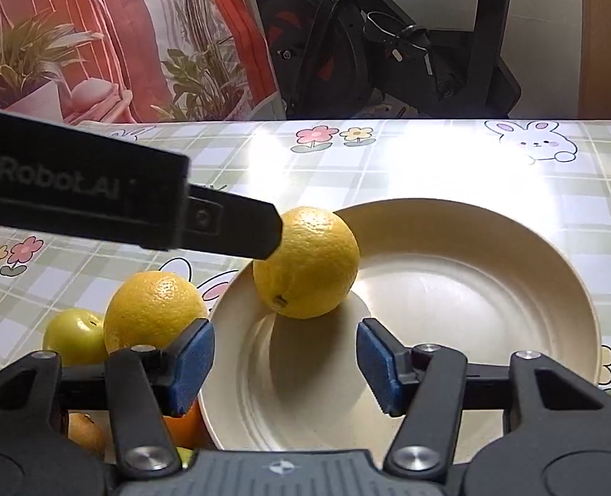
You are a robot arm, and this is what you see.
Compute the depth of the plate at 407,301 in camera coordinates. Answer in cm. 24.7
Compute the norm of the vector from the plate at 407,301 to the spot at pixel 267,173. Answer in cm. 18.9
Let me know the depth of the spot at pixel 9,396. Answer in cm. 6.7
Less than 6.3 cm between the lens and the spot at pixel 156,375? no
